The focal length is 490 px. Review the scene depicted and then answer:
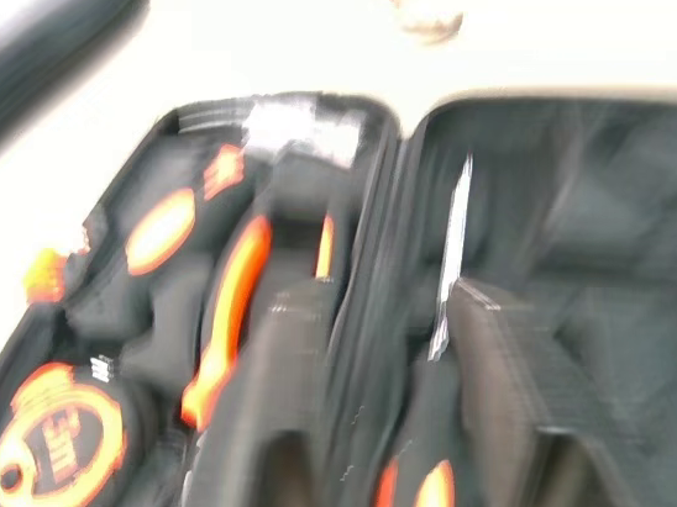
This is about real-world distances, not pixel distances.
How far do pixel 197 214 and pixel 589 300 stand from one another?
0.591 feet

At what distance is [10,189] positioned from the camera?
1.056 feet

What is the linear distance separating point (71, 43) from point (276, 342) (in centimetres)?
38.7

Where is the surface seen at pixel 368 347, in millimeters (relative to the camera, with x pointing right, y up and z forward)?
(11, -35, 183)

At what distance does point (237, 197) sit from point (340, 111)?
0.261 ft

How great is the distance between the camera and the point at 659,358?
174mm

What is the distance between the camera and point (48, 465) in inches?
6.83

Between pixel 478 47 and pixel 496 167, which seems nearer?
pixel 496 167

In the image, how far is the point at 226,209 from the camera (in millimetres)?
242

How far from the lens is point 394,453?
0.521ft

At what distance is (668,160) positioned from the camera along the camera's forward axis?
0.701ft

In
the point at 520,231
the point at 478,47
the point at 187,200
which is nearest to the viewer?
the point at 520,231

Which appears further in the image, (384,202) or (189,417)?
(384,202)

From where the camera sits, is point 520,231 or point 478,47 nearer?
point 520,231

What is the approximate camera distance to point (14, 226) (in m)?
0.298

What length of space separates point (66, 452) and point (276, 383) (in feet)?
0.503

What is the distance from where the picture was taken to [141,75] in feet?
1.257

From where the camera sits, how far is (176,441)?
0.584ft

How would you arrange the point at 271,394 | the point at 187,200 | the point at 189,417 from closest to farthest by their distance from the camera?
the point at 271,394 → the point at 189,417 → the point at 187,200

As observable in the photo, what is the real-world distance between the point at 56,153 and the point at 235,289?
215mm

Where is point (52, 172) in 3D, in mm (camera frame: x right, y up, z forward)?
(-189, 54, 326)

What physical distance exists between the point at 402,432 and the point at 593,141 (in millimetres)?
161

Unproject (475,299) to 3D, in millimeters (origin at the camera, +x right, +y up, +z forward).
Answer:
(24, -8, 84)
